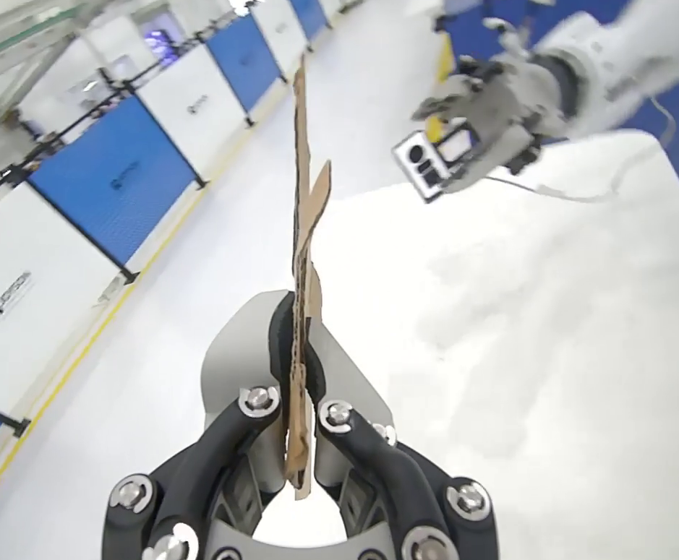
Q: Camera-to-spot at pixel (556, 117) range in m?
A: around 0.29 m
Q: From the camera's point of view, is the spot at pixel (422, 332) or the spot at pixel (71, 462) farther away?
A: the spot at pixel (71, 462)
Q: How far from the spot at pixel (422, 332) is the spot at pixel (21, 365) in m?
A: around 2.74 m
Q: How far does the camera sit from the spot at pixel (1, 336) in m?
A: around 1.90 m
